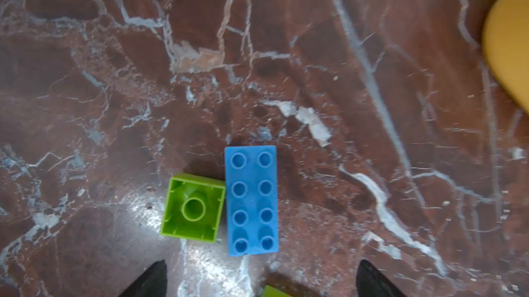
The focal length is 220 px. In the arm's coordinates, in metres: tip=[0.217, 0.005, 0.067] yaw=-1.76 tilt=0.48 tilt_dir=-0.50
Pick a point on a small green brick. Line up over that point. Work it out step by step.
Small green brick: at (195, 197)
Where the gripper would land: (248, 237)
Gap right in the image ≈ -0.030 m
Gap up in the image ≈ 0.025 m
Image right, in the arm's axes = (cos(yaw), sin(yaw)) = (cos(-1.76), sin(-1.76)) = (-0.188, -0.982)
Image up, in the arm's axes = (-sin(yaw), cos(yaw)) = (0.982, -0.188)
Move = gap right × image right + gap up × image up = -0.030 × (-0.188, -0.982) + 0.025 × (0.982, -0.188) = (0.030, 0.025) m
Goal = tip + move = (0.217, 0.005) + (0.030, 0.025) = (0.247, 0.030) m
Distance to move = √(0.030² + 0.025²) = 0.039 m
Lined up before the move (within 0.02 m)? 0.039 ≥ 0.02, so no
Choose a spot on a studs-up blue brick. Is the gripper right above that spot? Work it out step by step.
Studs-up blue brick: at (250, 162)
Where the gripper would land: (248, 237)
Gap right in the image ≈ 0.002 m
Gap up in the image ≈ 0.043 m
Image right, in the arm's axes = (cos(yaw), sin(yaw)) = (cos(-1.76), sin(-1.76)) = (-0.188, -0.982)
Image up, in the arm's axes = (-sin(yaw), cos(yaw)) = (0.982, -0.188)
Move = gap right × image right + gap up × image up = 0.002 × (-0.188, -0.982) + 0.043 × (0.982, -0.188) = (0.042, -0.010) m
Goal = tip + move = (0.217, 0.005) + (0.042, -0.010) = (0.259, -0.005) m
Distance to move = √(0.042² + (-0.010)²) = 0.043 m
Lined up (within 0.02 m)? 0.043 ≥ 0.02, so no
